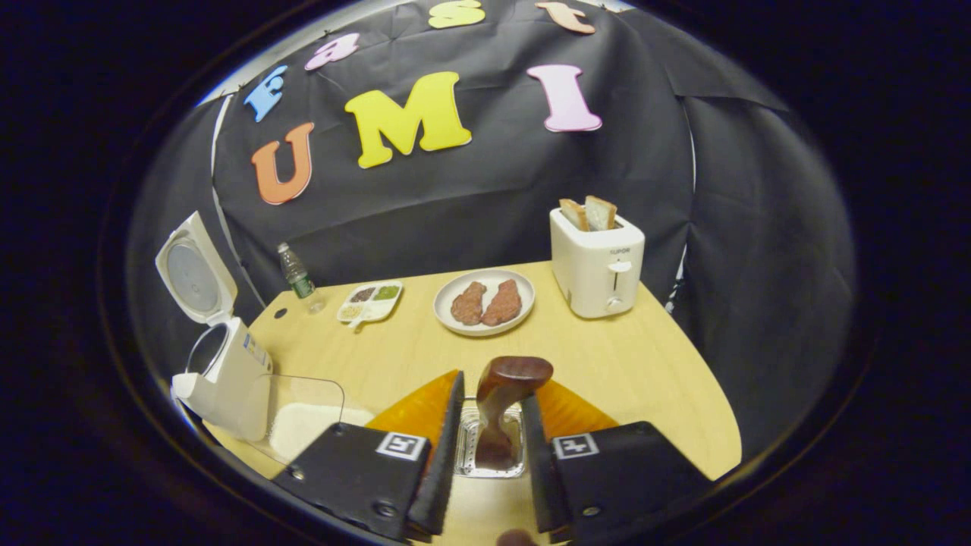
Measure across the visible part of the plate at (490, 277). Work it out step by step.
Physical size ≈ 21.0 cm
Edge pixels: (433, 302), (533, 302)
Apparent size = 533 − 433 = 100 px
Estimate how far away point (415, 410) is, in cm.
9.4
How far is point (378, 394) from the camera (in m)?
0.33
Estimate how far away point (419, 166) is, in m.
0.63
